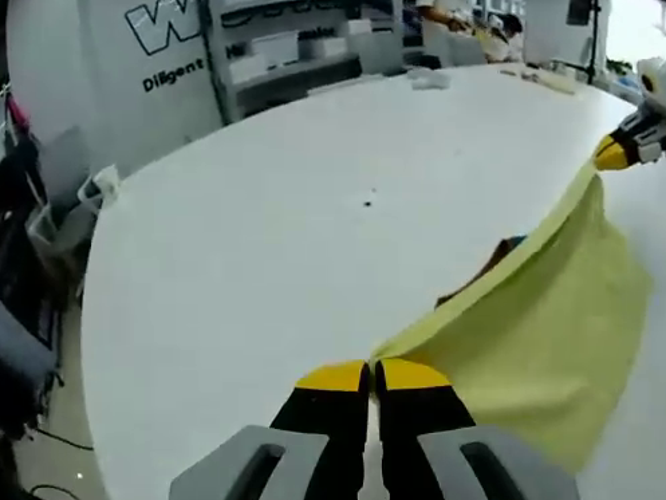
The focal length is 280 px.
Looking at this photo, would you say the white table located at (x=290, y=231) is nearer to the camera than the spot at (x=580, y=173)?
no
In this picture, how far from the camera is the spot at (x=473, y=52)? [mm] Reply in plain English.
The depth of the spot at (x=473, y=52) is 1143 millimetres.
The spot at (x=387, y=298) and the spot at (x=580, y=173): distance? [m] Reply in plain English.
Between the spot at (x=387, y=298) and the spot at (x=580, y=173), the distance is 0.256 metres.
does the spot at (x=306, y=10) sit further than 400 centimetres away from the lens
no
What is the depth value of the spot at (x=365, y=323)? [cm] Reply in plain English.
The z-distance from the camera to the spot at (x=365, y=323) is 26.1 centimetres.
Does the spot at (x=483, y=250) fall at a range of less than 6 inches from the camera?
no
